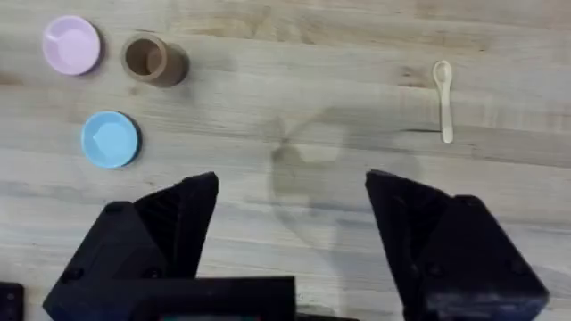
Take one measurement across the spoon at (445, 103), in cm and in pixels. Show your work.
Real span ≈ 11.2 cm
Edge pixels: (440, 61), (450, 142)
Span in pixels = √((450 − 440)² + (142 − 61)²) = 82 px
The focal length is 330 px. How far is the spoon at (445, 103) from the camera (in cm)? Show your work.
Distance from the camera = focal length × real span ÷ span in pixels = 330 × 11.2 ÷ 82 = 45.1 cm
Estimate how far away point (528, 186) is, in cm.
45.2
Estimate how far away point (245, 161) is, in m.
0.46
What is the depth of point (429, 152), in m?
0.45
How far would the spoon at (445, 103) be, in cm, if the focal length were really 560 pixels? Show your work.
Distance from the camera = focal length × real span ÷ span in pixels = 560 × 11.2 ÷ 82 = 76.5 cm
